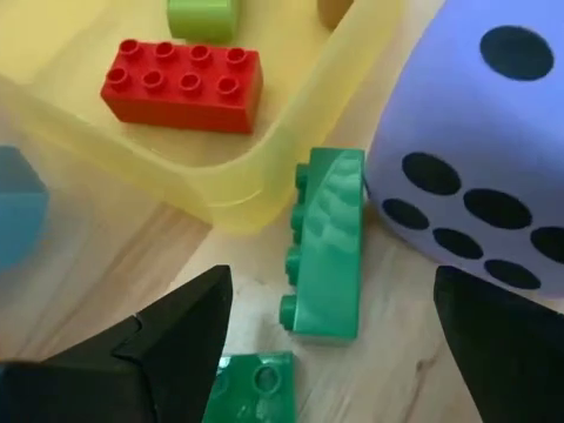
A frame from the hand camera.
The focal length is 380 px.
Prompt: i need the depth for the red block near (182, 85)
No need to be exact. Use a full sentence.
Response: Seen from the camera, the red block near (182, 85) lies at a depth of 0.16 m.

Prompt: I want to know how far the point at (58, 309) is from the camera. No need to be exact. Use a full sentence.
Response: In camera coordinates, the point at (58, 309) has a depth of 0.15 m.

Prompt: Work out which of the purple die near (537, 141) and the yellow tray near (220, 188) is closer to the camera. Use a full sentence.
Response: Weighing the purple die near (537, 141) against the yellow tray near (220, 188) for camera distance, the nearer is the purple die.

